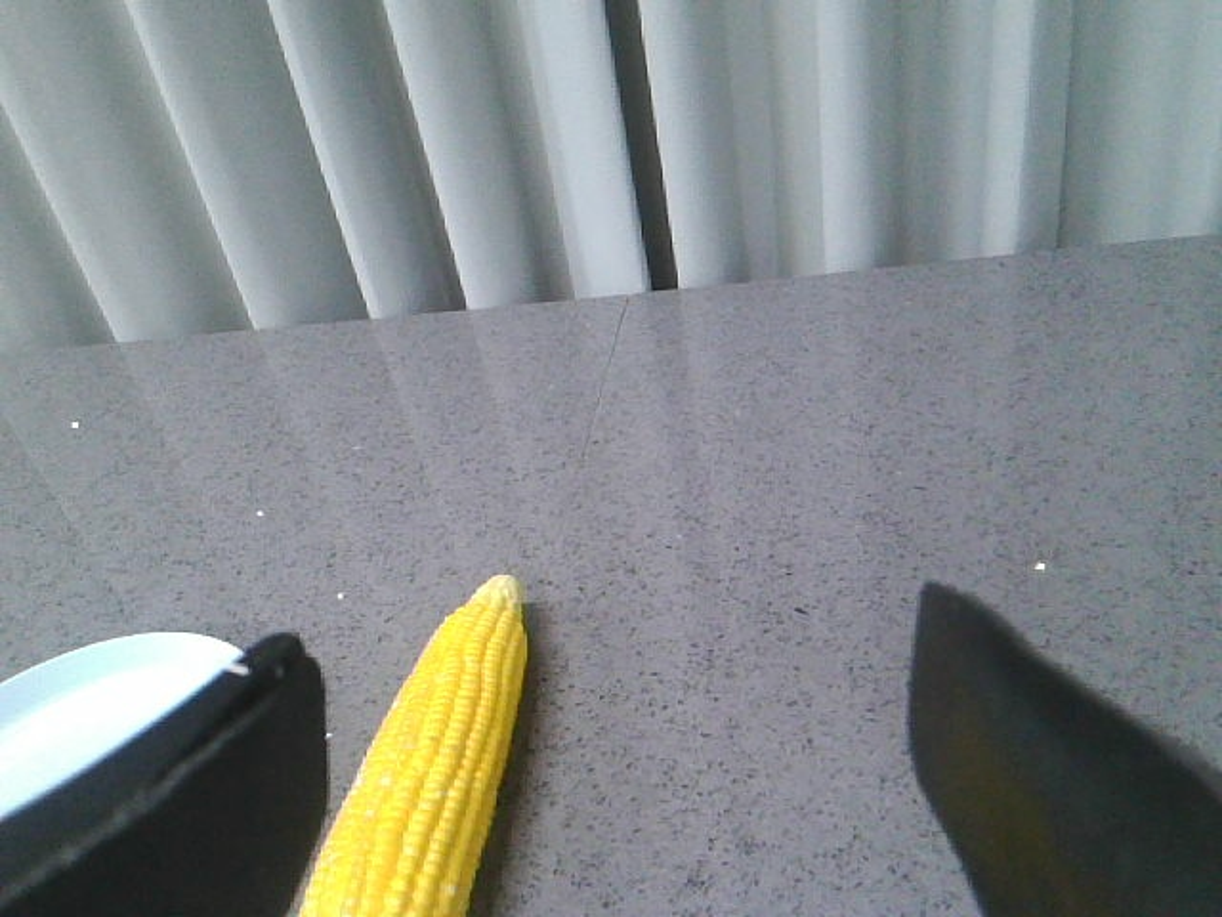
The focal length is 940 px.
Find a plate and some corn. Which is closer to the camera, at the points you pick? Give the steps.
Plate: pixel (75, 696), depth ≈ 44.1 cm
Corn: pixel (434, 770), depth ≈ 32.4 cm
Compare the depths: 32.4 < 44.1
Closer to the camera: corn
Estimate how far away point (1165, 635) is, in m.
0.375
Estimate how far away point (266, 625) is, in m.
0.473
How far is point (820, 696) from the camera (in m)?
0.379
